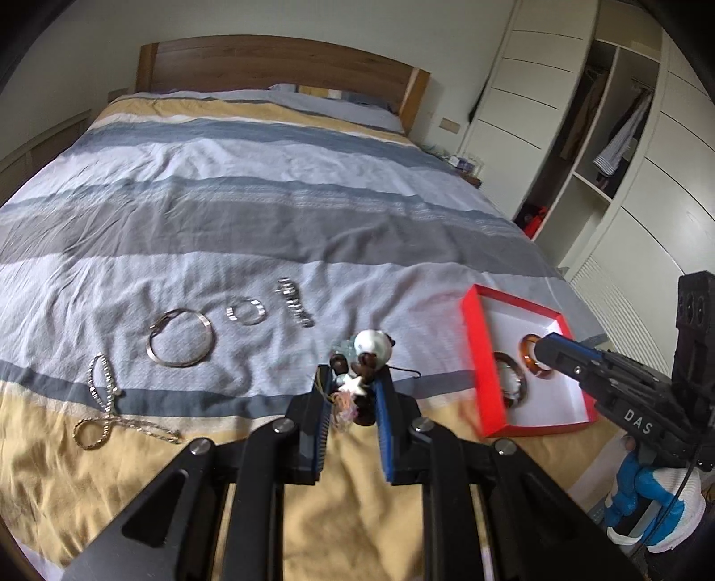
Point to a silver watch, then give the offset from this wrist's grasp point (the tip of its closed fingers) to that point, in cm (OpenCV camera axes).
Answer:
[295, 304], offset (-6.5, -3.1, 17.1)

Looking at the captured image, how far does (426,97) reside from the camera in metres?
1.462

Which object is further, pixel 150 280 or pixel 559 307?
pixel 559 307

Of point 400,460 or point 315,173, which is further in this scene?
point 315,173

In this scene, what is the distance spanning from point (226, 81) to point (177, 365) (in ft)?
5.509

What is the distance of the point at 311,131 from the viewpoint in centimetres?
91.7

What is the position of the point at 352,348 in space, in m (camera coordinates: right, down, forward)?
(0.000, 0.021, 0.119)

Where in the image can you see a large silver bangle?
(180,338)

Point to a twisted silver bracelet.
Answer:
[245,312]

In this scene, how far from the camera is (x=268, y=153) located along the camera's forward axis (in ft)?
2.044

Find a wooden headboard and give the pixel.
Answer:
[277,67]

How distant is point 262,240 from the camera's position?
0.355 m

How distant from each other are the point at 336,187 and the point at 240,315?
377 mm

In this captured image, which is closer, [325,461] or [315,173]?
[325,461]

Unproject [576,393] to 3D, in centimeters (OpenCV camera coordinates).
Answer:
(33.9, 14.0, 29.9)

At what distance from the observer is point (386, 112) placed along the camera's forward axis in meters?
1.293

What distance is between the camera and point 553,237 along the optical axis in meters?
1.325

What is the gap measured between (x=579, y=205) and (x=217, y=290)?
184.4 cm

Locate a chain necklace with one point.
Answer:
[105, 402]

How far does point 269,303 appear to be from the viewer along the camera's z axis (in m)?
0.291

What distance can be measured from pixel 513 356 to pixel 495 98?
6.470ft

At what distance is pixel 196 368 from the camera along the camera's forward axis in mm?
211

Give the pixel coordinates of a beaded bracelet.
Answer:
(364, 358)
